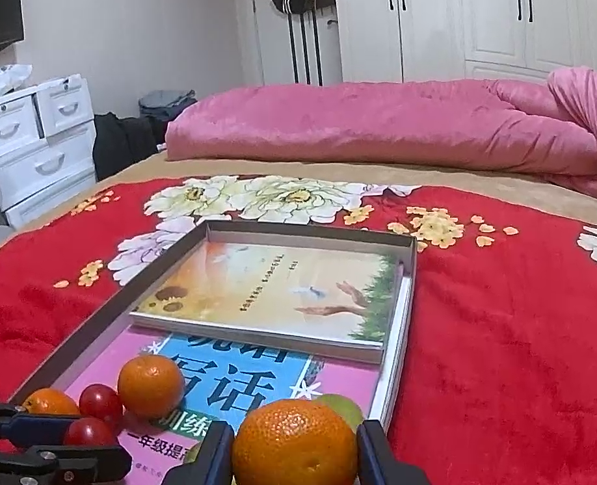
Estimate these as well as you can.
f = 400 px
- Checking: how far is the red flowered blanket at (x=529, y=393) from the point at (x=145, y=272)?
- 318mm
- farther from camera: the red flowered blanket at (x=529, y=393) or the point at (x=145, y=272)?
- the point at (x=145, y=272)
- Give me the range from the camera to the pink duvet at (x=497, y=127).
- 641mm
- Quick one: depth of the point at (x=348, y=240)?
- 385mm
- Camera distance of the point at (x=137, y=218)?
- 511mm
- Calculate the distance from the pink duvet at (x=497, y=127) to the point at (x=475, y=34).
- 2008mm
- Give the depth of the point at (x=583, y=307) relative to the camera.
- 267mm
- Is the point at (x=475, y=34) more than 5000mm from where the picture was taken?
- no
